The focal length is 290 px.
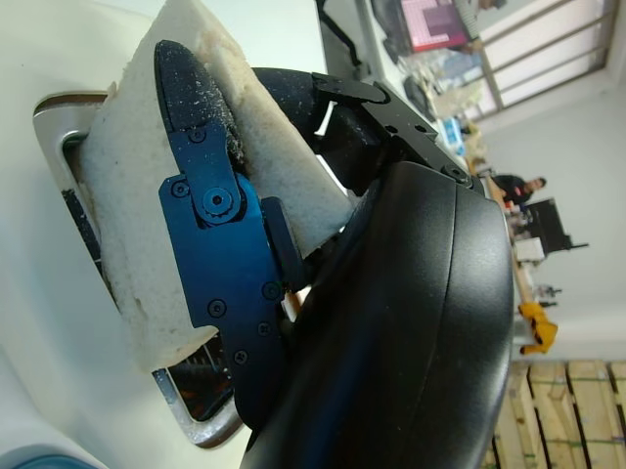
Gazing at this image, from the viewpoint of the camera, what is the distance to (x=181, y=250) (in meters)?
0.072

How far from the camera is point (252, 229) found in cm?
7.1

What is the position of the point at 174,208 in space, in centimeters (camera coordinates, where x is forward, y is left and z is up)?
(7.2, 3.1, 0.5)

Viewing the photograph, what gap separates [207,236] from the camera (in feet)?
0.234

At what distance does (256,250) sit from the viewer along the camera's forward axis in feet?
0.234

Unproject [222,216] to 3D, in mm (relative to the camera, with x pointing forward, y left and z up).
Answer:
(71, 19, 3)

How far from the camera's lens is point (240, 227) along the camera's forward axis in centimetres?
7.1

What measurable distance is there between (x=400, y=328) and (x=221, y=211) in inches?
1.84

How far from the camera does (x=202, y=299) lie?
0.071m

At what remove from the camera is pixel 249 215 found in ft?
0.235

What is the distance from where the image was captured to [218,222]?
0.232 feet

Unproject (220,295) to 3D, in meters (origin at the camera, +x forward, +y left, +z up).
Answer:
(0.071, 0.020, -0.016)

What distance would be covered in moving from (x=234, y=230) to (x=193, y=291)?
0.059 feet

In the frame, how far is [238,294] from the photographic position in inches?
2.79
